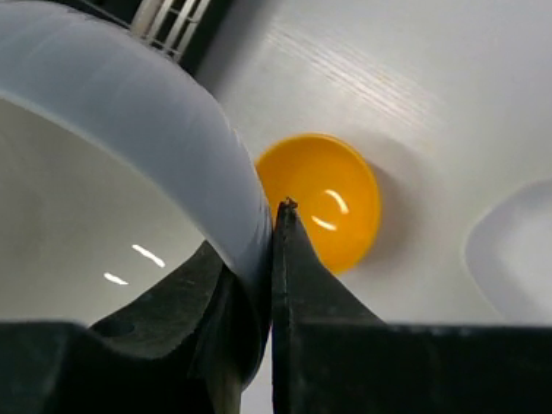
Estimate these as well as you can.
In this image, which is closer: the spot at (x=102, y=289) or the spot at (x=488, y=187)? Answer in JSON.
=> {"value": "spot at (x=102, y=289)"}
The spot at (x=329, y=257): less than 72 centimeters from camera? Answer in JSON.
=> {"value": true}
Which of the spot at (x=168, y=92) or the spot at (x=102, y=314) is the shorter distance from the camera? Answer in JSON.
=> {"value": "spot at (x=168, y=92)"}
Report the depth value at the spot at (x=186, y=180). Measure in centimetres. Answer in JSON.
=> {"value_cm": 10.1}
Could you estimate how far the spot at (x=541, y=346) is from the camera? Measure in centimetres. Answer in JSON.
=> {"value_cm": 3.4}
